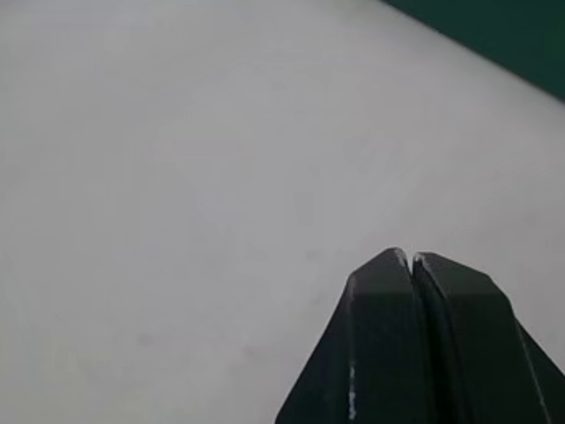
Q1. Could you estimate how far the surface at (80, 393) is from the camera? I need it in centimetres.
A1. 20.8 centimetres.

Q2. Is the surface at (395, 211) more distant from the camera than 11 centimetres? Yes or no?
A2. Yes.

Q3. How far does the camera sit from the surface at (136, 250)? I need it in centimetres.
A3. 22.6 centimetres.

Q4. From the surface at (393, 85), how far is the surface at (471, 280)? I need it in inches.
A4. 6.1 inches.

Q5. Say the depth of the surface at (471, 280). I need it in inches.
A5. 3.2 inches.

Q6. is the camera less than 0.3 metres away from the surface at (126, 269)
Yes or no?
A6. Yes.

